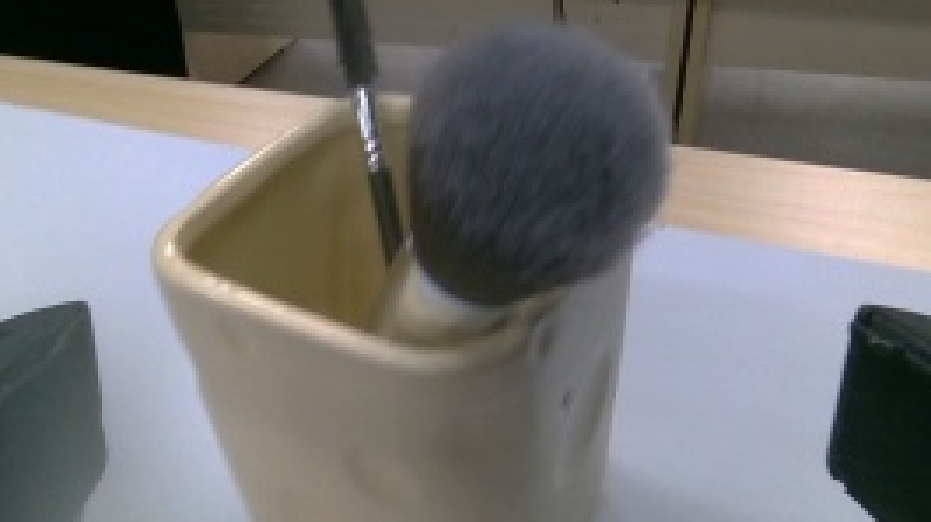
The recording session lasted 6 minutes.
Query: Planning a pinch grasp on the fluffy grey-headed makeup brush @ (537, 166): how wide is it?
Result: 2.9 cm
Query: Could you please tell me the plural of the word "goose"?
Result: The plural is "geese".
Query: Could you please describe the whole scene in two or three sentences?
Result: A cream-coloured, square-sided cup stands on a pale surface, holding a brush with a fluffy grey head and a thin dark stick with a shiny metallic section. Dark gripper fingers show at the left and right edges. Behind the cup there is a light wooden strip and some beige, furniture-like panels.
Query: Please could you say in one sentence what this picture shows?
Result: It shows a cream-coloured cup holding a fluffy brush and a thin dark stick, with gripper fingers on either side.
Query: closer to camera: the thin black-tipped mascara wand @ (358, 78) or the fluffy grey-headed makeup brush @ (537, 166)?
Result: the fluffy grey-headed makeup brush
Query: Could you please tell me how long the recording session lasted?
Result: It lasted 6 minutes.
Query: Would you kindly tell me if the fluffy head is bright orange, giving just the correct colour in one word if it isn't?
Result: Grey
